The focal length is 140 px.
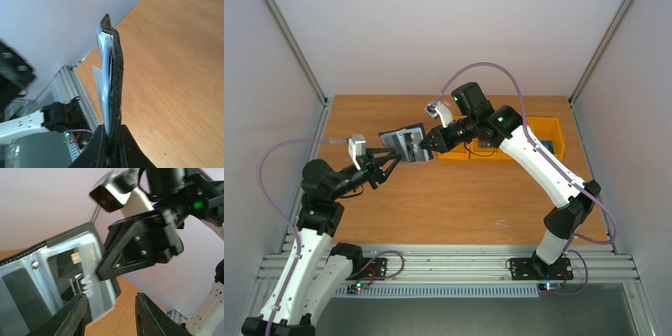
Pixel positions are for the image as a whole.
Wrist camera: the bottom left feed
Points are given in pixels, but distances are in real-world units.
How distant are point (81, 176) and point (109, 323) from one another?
2.273ft

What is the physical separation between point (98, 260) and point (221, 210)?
0.681 ft

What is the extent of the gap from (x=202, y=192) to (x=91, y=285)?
8.47 inches

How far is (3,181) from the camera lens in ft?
1.552

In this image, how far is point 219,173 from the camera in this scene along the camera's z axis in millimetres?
605

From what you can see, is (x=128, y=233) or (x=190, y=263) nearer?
(x=128, y=233)

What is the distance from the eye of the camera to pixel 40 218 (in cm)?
66.1

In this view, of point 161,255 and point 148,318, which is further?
point 161,255

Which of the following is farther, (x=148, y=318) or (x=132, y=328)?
(x=132, y=328)

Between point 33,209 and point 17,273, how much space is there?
0.598 meters

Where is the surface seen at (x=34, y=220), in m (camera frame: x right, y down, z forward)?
(-0.359, -0.146, 0.644)

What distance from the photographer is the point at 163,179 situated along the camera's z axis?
0.677 feet

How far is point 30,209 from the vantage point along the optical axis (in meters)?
0.599

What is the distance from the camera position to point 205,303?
0.430 metres

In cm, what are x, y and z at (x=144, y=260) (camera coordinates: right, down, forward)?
(4.2, 1.1, 18.2)

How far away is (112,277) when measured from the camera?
0.168m

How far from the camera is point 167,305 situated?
2.674 ft
